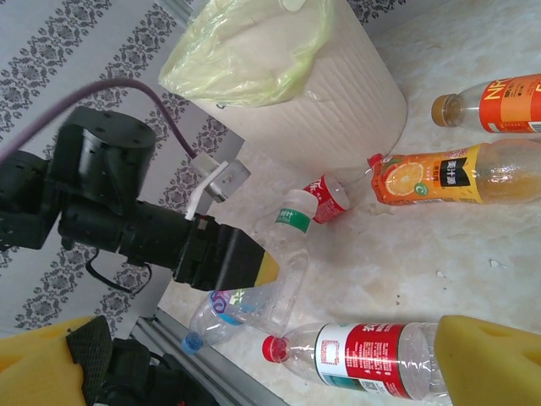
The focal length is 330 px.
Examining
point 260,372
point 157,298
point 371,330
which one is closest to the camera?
point 371,330

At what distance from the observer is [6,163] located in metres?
0.27

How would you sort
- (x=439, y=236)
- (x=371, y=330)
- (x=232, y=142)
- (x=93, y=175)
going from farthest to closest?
1. (x=232, y=142)
2. (x=439, y=236)
3. (x=371, y=330)
4. (x=93, y=175)

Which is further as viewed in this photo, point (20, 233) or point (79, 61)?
point (79, 61)

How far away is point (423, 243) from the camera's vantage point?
38.5 cm

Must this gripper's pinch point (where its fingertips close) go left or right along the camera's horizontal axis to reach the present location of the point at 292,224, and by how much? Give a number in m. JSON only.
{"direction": "right", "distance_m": 0.024}

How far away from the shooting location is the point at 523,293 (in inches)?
11.45

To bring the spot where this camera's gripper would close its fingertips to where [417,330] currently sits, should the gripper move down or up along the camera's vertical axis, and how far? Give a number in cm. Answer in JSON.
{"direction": "down", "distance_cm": 7.5}

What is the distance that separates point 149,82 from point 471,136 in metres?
0.73

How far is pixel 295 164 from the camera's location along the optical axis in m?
0.51

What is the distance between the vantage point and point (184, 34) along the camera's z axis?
536 millimetres

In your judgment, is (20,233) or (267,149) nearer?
(20,233)

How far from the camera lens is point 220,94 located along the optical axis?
15.47 inches

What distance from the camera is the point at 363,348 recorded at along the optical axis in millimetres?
302

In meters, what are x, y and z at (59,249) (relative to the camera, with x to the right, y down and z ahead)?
(-0.459, 0.092, 0.716)

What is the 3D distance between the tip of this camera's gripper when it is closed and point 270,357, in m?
0.34

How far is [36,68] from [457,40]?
802mm

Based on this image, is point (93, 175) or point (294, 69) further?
point (294, 69)

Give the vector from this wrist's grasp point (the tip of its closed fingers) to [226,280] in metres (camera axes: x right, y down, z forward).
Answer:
(-0.040, 0.031, 0.204)

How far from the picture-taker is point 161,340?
0.69 metres

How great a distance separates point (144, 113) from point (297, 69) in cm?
56.8

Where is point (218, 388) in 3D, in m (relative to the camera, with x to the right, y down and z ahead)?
(-0.079, 0.276, 0.501)

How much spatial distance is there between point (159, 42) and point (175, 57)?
396 millimetres

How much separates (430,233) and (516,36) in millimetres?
301

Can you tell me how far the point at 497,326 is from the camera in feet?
0.27

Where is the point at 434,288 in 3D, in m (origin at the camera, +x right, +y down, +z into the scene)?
(0.173, 0.087, 0.348)

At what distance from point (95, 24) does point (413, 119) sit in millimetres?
725
